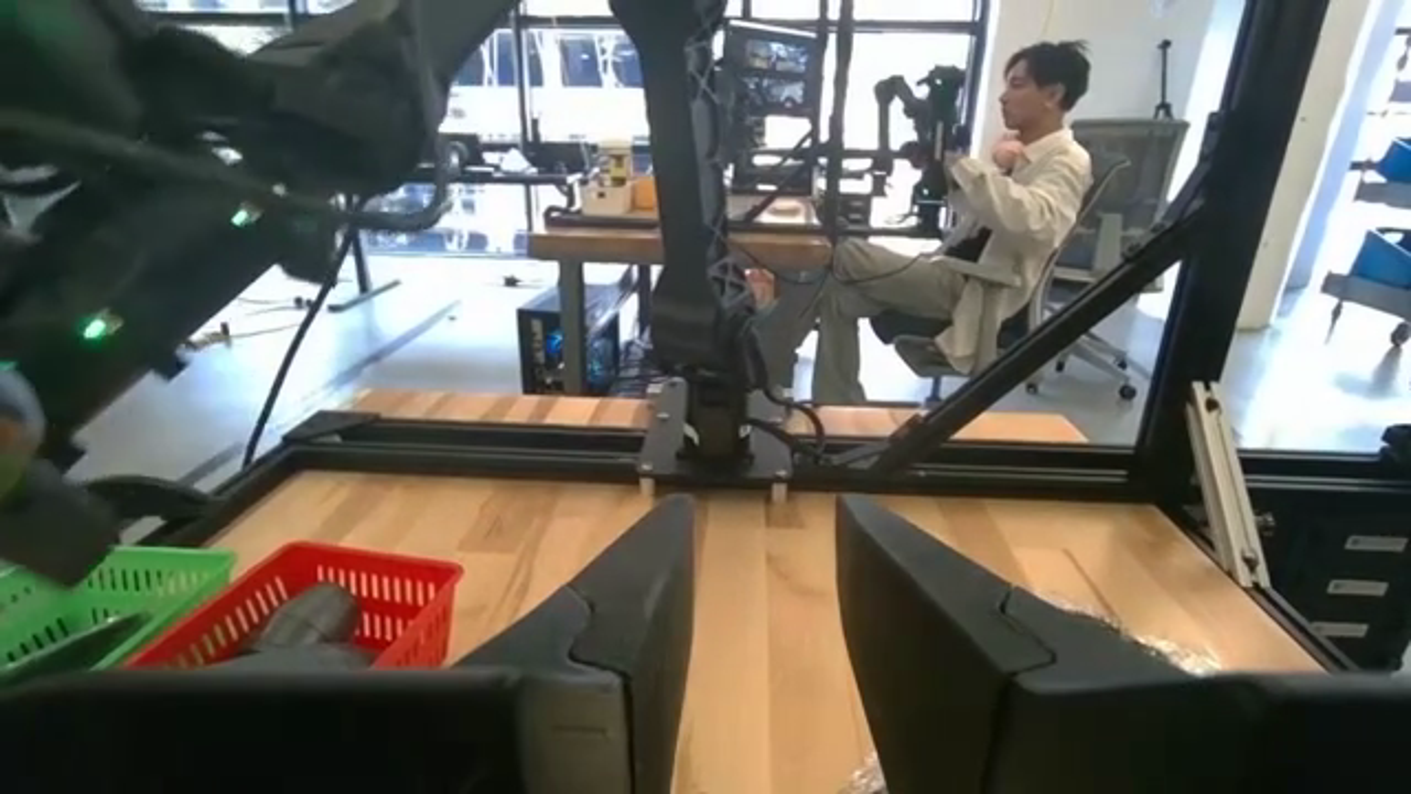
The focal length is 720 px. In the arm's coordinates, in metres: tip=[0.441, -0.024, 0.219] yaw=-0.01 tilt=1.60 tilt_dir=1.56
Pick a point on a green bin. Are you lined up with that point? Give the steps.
Green bin: at (159, 583)
Spot straight below the gripper: below the picture
Gap right in the picture: about -0.325 m
Gap up in the picture: about 0.249 m
Picture right, in the arm's axes = (cos(yaw), sin(yaw)) = (cos(-0.01), sin(-0.01)) = (1.000, -0.010)
Picture up, in the arm's axes = (-sin(yaw), cos(yaw)) = (0.010, 1.000)
Move = gap right * picture right + gap up * picture up = -0.325 * (1.000, -0.010) + 0.249 * (0.010, 1.000) = (-0.323, 0.252) m
Goal = tip + move = (0.441, -0.024) + (-0.323, 0.252) = (0.118, 0.228) m
Length of the move = sqrt((-0.323)^2 + 0.252^2) = 0.410 m
Lined up (within 0.02 m)? 0.410 >= 0.02, so no
